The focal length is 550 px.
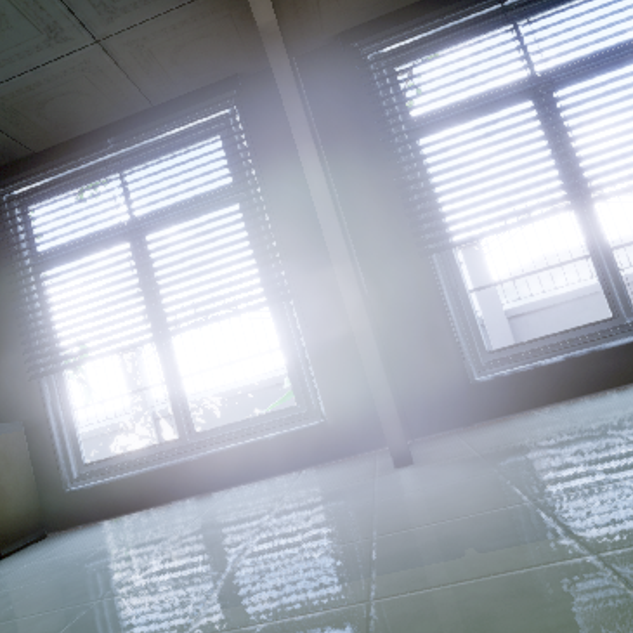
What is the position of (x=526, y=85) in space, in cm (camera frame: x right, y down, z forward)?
(136, -152, 384)

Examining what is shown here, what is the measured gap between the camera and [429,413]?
3.68 metres

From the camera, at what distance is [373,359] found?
116 inches

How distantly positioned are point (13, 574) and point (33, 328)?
73.2 inches

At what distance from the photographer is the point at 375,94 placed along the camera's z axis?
12.8 feet

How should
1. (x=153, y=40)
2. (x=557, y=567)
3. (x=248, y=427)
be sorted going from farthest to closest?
(x=248, y=427) → (x=153, y=40) → (x=557, y=567)

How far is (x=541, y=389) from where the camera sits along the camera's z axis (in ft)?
11.9

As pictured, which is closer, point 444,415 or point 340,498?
point 340,498

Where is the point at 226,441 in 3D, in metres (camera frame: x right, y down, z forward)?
(-0.64, 0.87, 3.80)

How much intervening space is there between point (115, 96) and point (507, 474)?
3378 millimetres

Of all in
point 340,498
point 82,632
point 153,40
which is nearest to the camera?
point 82,632

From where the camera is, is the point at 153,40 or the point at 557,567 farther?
the point at 153,40

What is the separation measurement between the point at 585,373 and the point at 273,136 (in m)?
2.59

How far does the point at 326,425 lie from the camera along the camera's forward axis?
374 centimetres

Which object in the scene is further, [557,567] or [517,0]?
[517,0]

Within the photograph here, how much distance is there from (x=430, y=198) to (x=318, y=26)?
4.53ft

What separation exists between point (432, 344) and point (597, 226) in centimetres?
126

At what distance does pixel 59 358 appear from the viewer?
396 cm

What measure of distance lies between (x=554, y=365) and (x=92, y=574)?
9.49ft

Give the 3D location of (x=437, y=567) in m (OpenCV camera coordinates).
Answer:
(0.30, 0.63, 1.42)

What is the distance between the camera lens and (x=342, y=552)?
174 cm

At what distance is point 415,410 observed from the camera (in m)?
3.70

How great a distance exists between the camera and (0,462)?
3.57 meters
